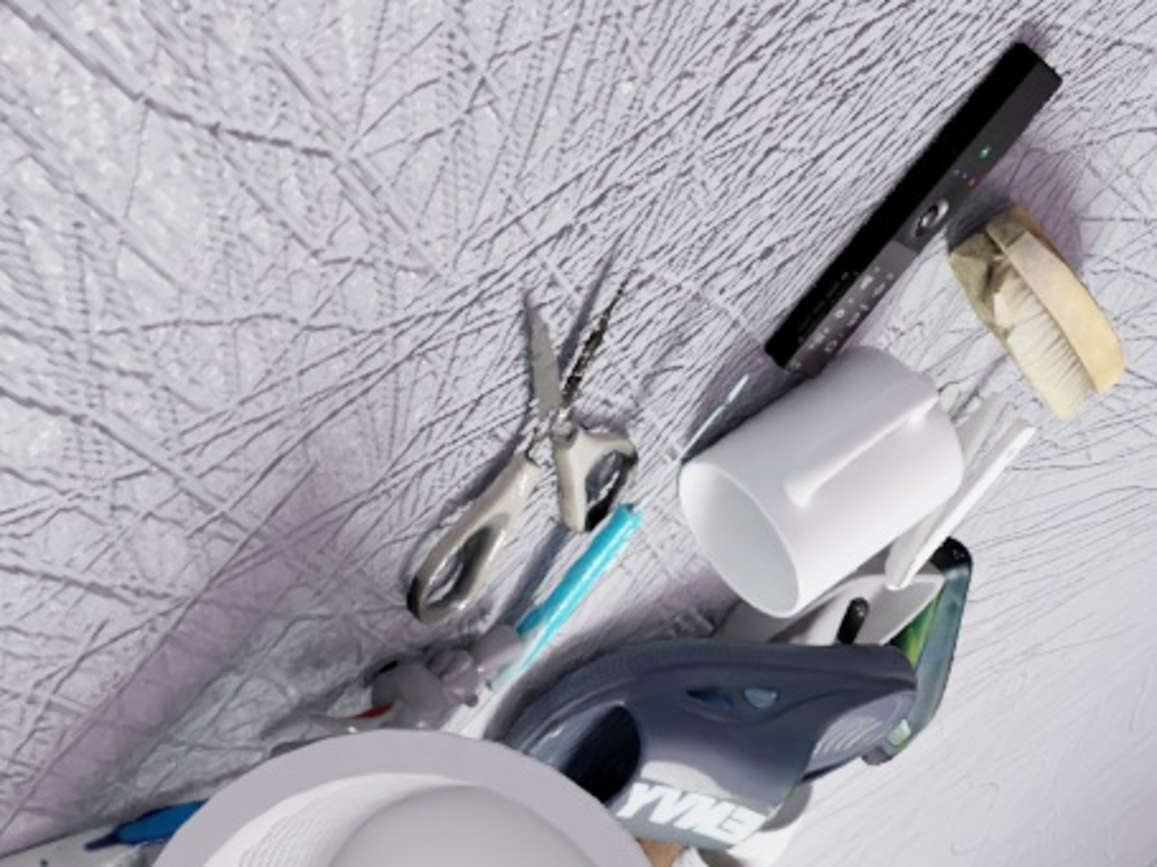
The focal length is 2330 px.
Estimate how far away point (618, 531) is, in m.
0.880
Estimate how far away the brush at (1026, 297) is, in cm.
101.5
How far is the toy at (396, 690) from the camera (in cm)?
87.6
